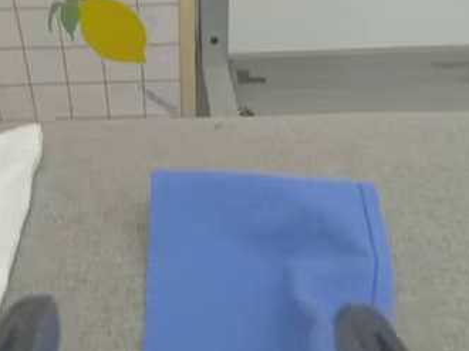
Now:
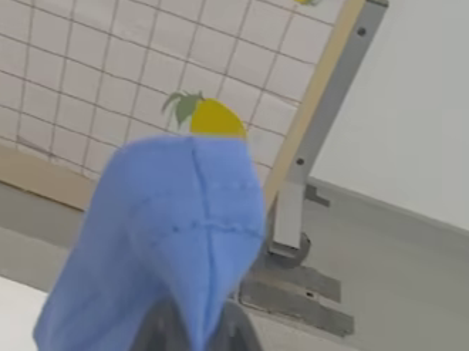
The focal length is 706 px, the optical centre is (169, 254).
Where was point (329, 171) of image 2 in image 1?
[243, 39]
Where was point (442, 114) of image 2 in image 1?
out of view
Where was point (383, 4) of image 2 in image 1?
out of view
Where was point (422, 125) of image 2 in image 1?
out of view
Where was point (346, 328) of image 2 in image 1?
hidden
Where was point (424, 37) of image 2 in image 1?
out of view
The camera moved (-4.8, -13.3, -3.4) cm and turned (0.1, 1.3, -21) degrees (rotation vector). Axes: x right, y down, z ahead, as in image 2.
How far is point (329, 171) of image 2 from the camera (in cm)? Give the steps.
Same point in image 1: (243, 39)
Lens distortion: small
Corrected for the turn = (243, 39) rotated by (-0.1, -1.3, 21) degrees = (299, 79)
Disparity in y = 79 - 171 = -92 px
Pixels from centre = 79 - 254 = -175 px
Depth = (focal length · move down - pixels from centre · move ahead) / disparity = (706 · (-13.3) - (-175) · (-3.4)) / (-92) = (-9389.8 - 595) / (-92) = -9984.8 / (-92) = 108.5 cm
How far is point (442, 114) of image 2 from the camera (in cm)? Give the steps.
Same point in image 1: out of view, so can't triangulate
Estimated depth ≈ 98.8 cm
